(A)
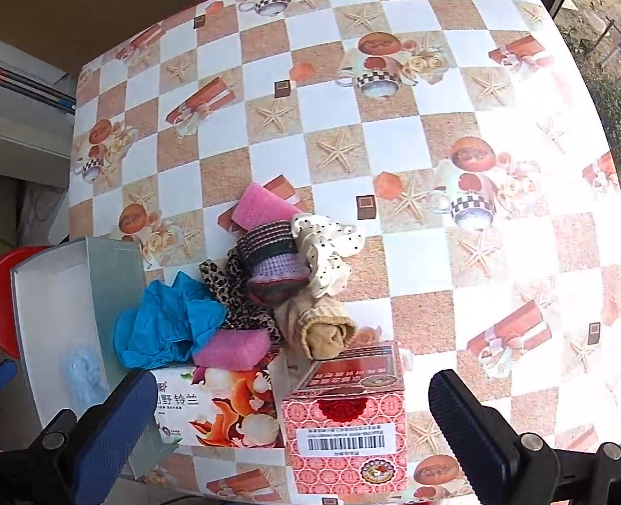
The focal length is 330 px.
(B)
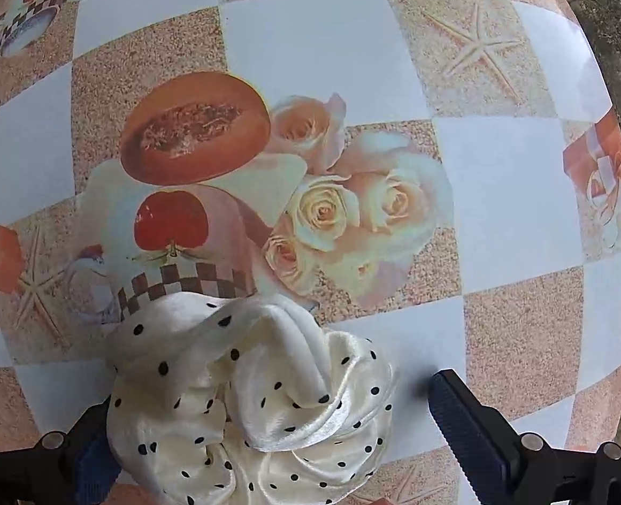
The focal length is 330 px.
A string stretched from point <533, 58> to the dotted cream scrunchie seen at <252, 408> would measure 173 mm.
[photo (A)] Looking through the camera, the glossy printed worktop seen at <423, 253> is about 322 mm away.
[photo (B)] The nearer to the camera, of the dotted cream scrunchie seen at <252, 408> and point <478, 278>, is the dotted cream scrunchie seen at <252, 408>.
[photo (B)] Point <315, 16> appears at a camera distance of 100 mm.
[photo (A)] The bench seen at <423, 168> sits 327 mm from the camera.
